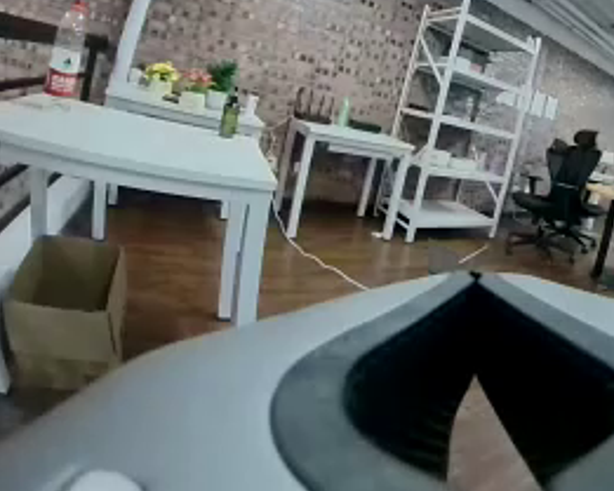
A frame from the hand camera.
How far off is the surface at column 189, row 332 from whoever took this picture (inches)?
44 inches
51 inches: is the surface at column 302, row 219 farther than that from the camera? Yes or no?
Yes
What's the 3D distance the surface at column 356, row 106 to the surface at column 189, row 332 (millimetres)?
1655 millimetres
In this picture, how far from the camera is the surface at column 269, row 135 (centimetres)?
213 centimetres
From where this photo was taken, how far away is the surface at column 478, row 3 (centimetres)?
200 centimetres
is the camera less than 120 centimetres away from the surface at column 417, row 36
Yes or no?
No
